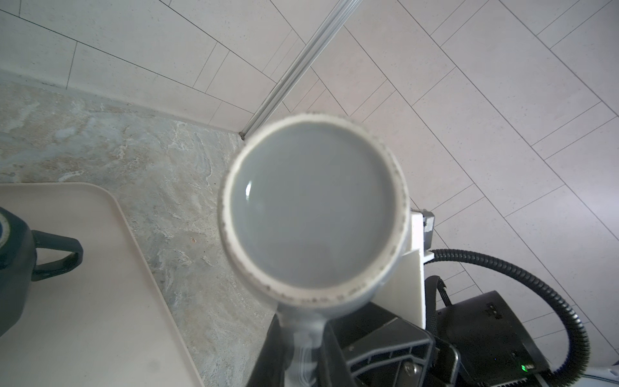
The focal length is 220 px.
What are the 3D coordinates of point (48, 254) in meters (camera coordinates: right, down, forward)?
(-0.276, 0.052, 0.235)

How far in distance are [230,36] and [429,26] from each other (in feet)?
1.56

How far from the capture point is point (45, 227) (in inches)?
9.68

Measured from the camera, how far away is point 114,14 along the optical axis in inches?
13.93

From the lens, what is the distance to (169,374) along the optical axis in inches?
9.92

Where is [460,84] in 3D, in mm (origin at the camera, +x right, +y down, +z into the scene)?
(379, -264, 512)

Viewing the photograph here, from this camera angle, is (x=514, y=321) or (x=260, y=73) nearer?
(x=514, y=321)

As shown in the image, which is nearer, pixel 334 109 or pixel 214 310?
pixel 214 310

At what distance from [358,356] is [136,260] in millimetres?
311

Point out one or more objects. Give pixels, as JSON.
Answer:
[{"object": "dark green mug", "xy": [14, 255]}]

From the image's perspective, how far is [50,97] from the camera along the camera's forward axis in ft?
1.10

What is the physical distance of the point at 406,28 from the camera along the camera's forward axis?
54.4 centimetres

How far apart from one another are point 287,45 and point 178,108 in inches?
12.93

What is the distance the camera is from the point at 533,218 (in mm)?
486

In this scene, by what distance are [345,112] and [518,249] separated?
0.53 meters

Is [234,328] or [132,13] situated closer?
[234,328]

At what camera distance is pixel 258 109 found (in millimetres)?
712

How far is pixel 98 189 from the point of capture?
0.31m
